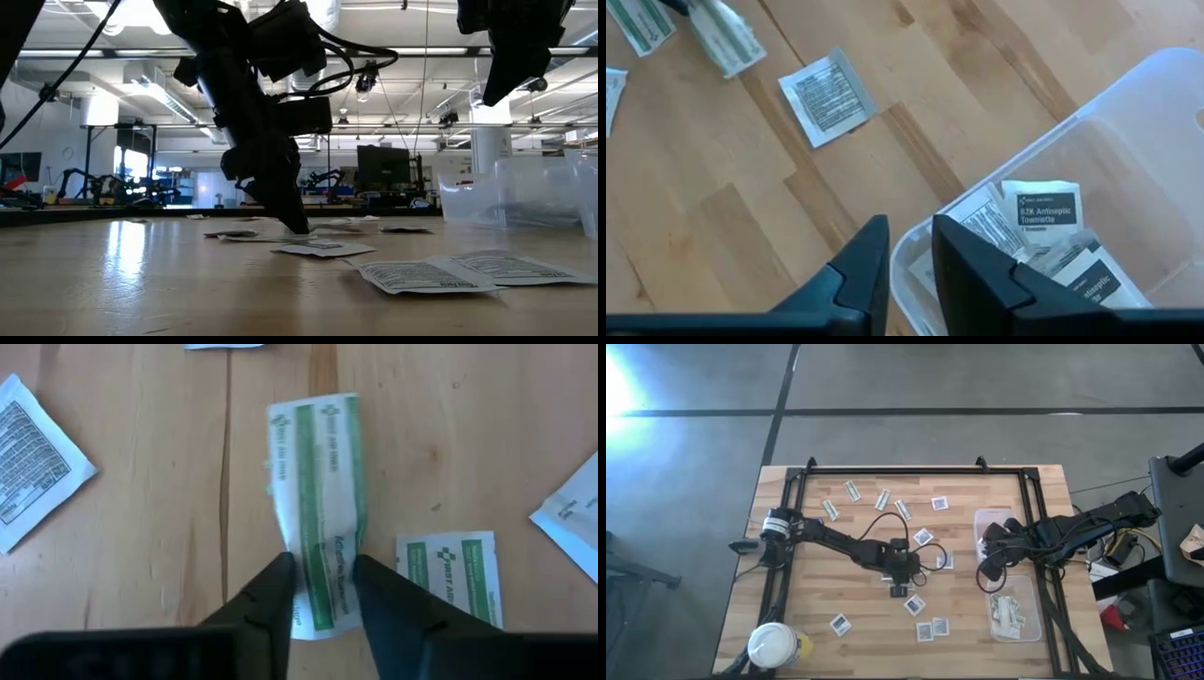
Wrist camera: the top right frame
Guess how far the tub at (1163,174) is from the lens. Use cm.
26.8 centimeters
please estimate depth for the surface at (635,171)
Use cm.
25.6 centimeters
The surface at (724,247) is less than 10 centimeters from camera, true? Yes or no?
No
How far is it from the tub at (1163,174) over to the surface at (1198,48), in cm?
9.8 centimeters
